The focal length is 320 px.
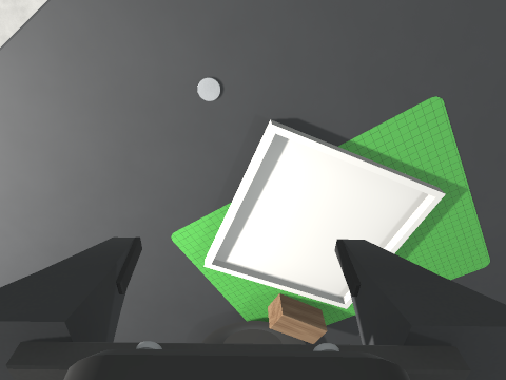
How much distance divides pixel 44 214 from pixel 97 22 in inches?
8.83

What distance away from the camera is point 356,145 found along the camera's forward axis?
0.332m

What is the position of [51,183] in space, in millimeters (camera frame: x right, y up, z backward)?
(-220, 8, -339)

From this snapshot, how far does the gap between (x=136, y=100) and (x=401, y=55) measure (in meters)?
0.245

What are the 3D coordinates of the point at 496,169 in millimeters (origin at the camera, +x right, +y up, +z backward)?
(257, 22, -353)

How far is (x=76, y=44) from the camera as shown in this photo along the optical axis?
10.70 inches

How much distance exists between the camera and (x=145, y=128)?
0.313m

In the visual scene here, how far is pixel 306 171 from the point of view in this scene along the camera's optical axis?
0.341 meters

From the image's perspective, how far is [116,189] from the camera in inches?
13.64

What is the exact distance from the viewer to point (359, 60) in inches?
11.44

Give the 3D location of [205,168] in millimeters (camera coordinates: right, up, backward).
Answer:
(-52, 23, -338)

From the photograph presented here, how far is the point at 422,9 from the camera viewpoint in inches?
10.74

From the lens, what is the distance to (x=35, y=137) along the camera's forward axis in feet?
1.026

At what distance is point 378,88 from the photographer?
304 mm
